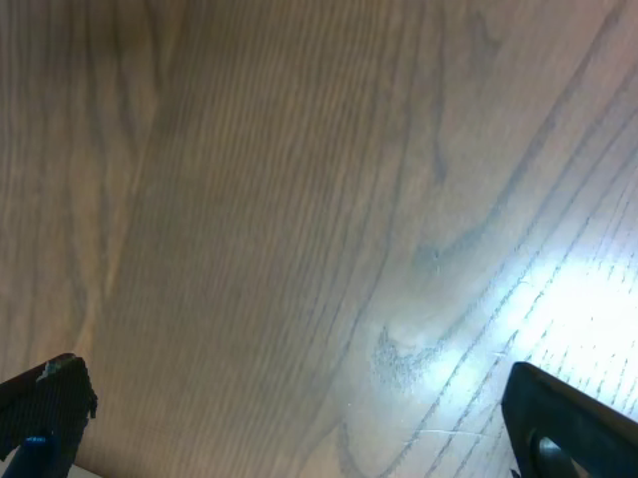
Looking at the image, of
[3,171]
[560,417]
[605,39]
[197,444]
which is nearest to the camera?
[560,417]

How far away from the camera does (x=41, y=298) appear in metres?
0.289

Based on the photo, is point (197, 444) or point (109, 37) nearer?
point (109, 37)

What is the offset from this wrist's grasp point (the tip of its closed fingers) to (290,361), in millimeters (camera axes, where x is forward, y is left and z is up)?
(195, 13, -48)

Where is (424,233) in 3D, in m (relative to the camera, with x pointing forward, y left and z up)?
(0.268, -0.064, 0.004)

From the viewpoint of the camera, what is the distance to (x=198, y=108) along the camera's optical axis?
25.7cm

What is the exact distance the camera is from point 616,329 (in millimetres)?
277

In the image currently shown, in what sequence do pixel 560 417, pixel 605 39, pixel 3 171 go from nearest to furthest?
pixel 560 417
pixel 605 39
pixel 3 171

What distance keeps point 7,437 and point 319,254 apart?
8.40 inches

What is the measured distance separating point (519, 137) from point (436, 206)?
6.0 centimetres

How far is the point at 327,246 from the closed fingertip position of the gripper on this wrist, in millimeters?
180

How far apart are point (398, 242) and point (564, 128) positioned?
113 millimetres

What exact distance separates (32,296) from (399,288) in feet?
0.827

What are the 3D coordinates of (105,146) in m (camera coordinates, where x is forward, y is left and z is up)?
(0.265, 0.136, 0.059)

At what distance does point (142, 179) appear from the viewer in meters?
0.268

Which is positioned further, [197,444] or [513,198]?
[197,444]

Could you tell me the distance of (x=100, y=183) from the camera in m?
0.270

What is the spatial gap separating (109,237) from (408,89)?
210mm

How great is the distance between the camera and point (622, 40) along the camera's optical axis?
24.2 centimetres

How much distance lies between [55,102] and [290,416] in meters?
0.259

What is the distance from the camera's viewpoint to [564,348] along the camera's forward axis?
0.921ft

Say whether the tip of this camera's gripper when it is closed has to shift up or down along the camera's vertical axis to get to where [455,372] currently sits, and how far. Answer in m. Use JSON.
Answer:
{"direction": "down", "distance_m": 0.053}

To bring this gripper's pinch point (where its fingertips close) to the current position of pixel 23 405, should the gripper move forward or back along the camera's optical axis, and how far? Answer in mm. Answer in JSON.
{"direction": "back", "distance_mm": 24}

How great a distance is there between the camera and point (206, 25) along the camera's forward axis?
9.74 inches

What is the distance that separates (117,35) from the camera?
25.0 cm

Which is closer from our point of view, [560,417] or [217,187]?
[560,417]

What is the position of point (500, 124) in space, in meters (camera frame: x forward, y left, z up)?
(0.254, -0.104, 0.066)
